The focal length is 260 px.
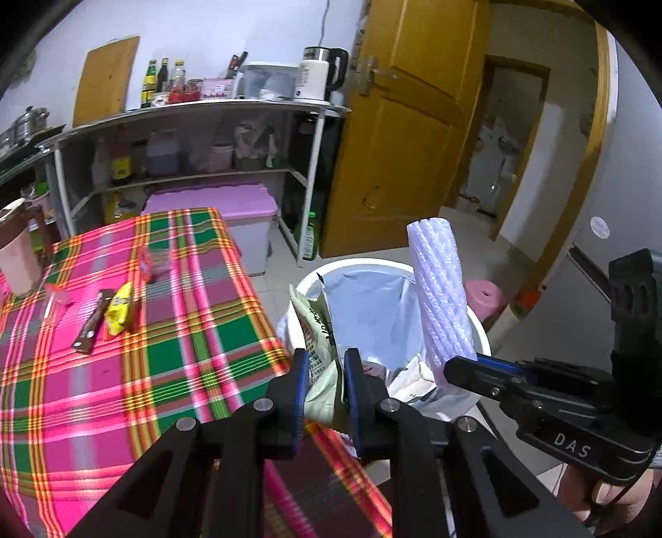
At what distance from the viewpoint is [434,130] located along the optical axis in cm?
104.6

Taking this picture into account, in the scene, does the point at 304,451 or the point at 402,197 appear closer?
the point at 304,451

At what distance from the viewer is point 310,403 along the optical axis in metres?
0.103

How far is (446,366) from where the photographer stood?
0.143 m

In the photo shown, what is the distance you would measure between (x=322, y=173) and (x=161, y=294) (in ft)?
3.451

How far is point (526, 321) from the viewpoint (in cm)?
56.0

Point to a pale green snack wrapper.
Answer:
(317, 327)

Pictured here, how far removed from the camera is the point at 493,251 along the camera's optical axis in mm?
1890

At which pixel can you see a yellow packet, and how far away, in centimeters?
(120,308), 18.5 centimeters

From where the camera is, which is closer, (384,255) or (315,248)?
(315,248)

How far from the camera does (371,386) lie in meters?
0.089

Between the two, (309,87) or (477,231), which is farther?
(477,231)

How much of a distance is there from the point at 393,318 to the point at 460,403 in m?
0.188

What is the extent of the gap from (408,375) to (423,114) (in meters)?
1.194

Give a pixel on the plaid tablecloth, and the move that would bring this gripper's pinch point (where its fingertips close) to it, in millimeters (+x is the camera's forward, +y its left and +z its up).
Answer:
(186, 331), offset (89, 138, -6)

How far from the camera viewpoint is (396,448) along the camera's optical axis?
6.1 centimetres

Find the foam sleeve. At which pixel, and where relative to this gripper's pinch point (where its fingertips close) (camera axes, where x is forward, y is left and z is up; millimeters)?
[439,290], offset (14, -67, 34)

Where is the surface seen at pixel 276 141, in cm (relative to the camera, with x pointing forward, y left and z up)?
(103.4, 24.5, 69.7)

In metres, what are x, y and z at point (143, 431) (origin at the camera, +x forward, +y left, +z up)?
(0.136, 0.145, -0.111)

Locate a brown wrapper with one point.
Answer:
(93, 327)

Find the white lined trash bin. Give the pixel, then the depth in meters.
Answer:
(356, 265), 0.352 meters

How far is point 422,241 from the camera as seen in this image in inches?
5.73

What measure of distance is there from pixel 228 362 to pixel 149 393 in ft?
0.263
